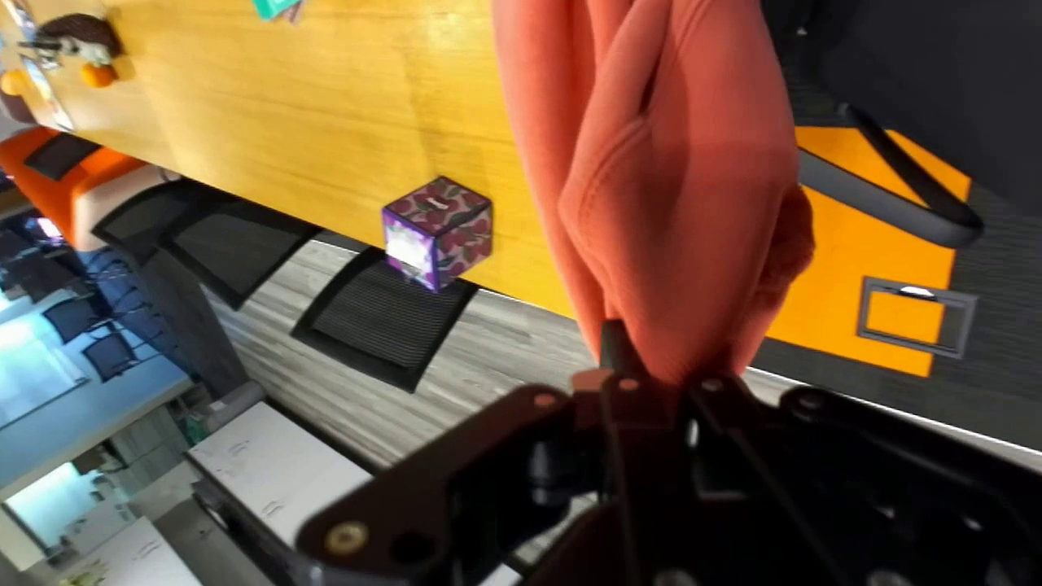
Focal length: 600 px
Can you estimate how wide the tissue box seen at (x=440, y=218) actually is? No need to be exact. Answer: ~19 centimetres.
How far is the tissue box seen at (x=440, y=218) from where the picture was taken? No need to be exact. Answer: ~90 centimetres.
